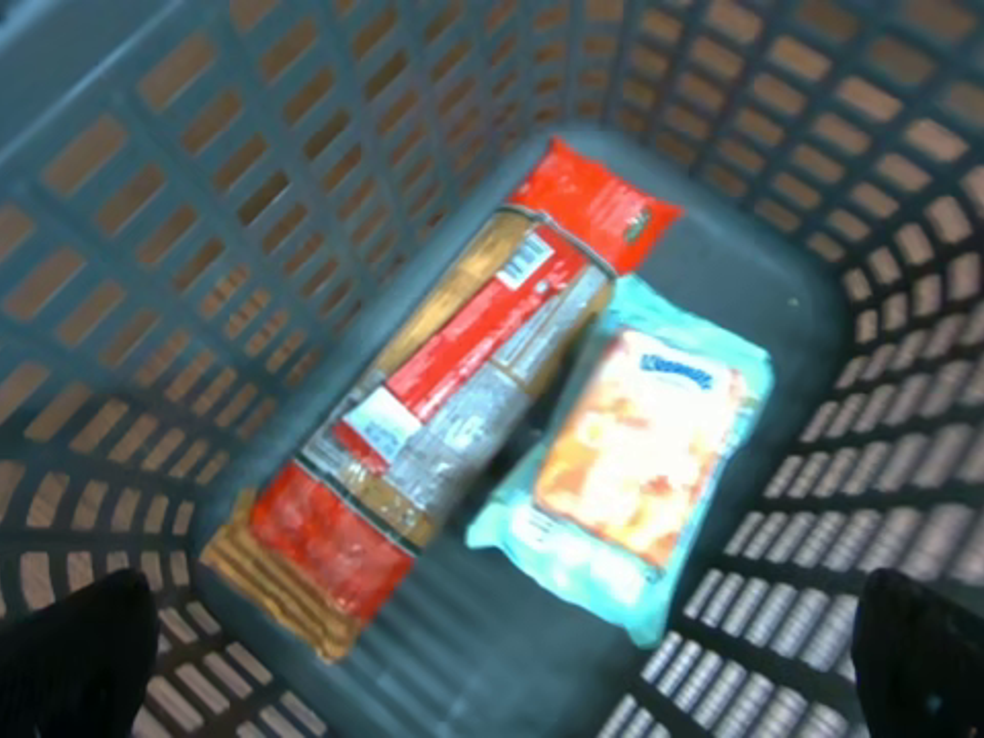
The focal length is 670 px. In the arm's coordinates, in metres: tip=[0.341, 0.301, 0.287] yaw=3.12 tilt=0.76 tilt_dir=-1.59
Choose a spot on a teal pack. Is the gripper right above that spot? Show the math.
Teal pack: pixel (589, 572)
Where the gripper would land: (492, 586)
Error right in the picture ~ 0.034 m
Error up in the picture ~ 0.006 m
Picture right, in the arm's axes = (cos(yaw), sin(yaw)) = (cos(3.12), sin(3.12)) = (-1.000, 0.022)
Picture up, in the arm's axes = (-sin(yaw), cos(yaw)) = (-0.022, -1.000)
Move = error right * picture right + error up * picture up = 0.034 * (-1.000, 0.022) + 0.006 * (-0.022, -1.000) = (-0.034, -0.005) m
Goal = tip + move = (0.341, 0.301) + (-0.034, -0.005) = (0.307, 0.296) m
Length of the move = sqrt((-0.034)**2 + (-0.005)**2) = 0.034 m
Lined up (within 0.02 m)? 0.034 >= 0.02, so no
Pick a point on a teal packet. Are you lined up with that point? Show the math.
Teal packet: pixel (595, 511)
Where the gripper would land: (492, 586)
Error right in the picture ~ 0.036 m
Error up in the picture ~ 0.027 m
Picture right, in the arm's axes = (cos(yaw), sin(yaw)) = (cos(3.12), sin(3.12)) = (-1.000, 0.022)
Picture up, in the arm's axes = (-sin(yaw), cos(yaw)) = (-0.022, -1.000)
Move = error right * picture right + error up * picture up = 0.036 * (-1.000, 0.022) + 0.027 * (-0.022, -1.000) = (-0.037, -0.026) m
Goal = tip + move = (0.341, 0.301) + (-0.037, -0.026) = (0.304, 0.275) m
Length of the move = sqrt((-0.037)**2 + (-0.026)**2) = 0.045 m
Lined up (within 0.02 m)? 0.045 >= 0.02, so no
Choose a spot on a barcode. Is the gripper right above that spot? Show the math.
Barcode: pixel (536, 253)
Where the gripper would land: (492, 586)
Error right in the picture ~ 0.022 m
Error up in the picture ~ 0.173 m
Picture right, in the arm's axes = (cos(yaw), sin(yaw)) = (cos(3.12), sin(3.12)) = (-1.000, 0.022)
Picture up, in the arm's axes = (-sin(yaw), cos(yaw)) = (-0.022, -1.000)
Move = error right * picture right + error up * picture up = 0.022 * (-1.000, 0.022) + 0.173 * (-0.022, -1.000) = (-0.026, -0.173) m
Goal = tip + move = (0.341, 0.301) + (-0.026, -0.173) = (0.315, 0.128) m
Length of the move = sqrt((-0.026)**2 + (-0.173)**2) = 0.175 m
Lined up (within 0.02 m)? 0.175 >= 0.02, so no
